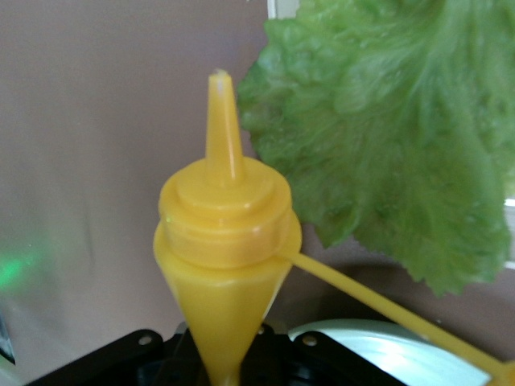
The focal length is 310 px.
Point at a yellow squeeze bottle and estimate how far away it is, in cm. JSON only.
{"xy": [225, 240], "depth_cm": 8.7}
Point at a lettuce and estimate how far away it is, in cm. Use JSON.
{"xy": [386, 137], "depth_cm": 10.8}
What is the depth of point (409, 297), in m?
0.17
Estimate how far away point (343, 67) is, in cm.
10.4
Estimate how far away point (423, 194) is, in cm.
10.9
